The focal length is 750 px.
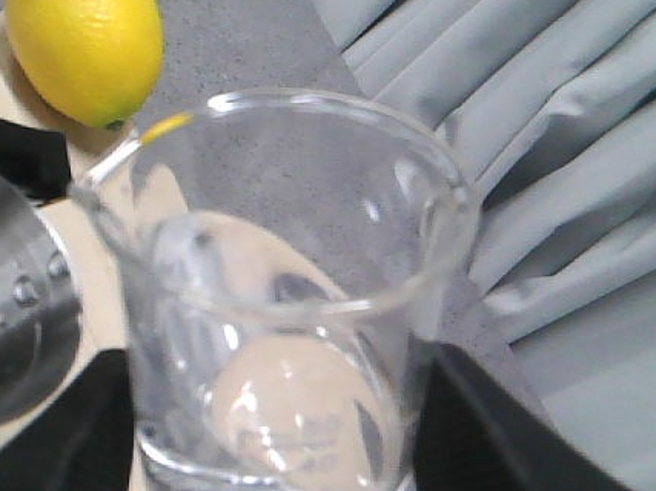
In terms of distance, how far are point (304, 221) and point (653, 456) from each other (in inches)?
20.96

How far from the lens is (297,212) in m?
0.115

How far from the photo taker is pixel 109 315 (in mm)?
290

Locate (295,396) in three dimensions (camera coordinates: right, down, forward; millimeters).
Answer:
(-4, 19, 99)

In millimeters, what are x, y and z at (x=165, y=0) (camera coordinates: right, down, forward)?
(-107, -161, 480)

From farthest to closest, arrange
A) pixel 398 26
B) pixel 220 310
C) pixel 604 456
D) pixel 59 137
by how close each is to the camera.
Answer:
pixel 398 26 > pixel 604 456 > pixel 59 137 > pixel 220 310

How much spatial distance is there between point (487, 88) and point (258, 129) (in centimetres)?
52.5

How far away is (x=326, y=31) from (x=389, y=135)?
583 millimetres

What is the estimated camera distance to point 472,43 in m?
0.591

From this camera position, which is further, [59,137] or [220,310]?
[59,137]

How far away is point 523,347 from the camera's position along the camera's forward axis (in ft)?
2.030

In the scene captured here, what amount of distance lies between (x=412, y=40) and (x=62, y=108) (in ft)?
1.270

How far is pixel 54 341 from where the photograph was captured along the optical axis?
0.114 meters

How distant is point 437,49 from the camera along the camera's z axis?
0.605 m

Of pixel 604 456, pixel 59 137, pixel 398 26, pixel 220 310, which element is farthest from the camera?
pixel 398 26

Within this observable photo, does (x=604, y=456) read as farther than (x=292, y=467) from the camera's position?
Yes

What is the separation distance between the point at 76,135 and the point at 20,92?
0.094 feet

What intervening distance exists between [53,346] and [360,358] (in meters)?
0.049

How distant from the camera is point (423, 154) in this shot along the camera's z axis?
0.104 meters

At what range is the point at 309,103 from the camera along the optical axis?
10.9 centimetres

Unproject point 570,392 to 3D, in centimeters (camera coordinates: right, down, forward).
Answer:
(18.9, 11.4, 61.2)

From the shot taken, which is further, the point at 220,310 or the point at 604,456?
the point at 604,456

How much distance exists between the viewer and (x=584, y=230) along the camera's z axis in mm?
569
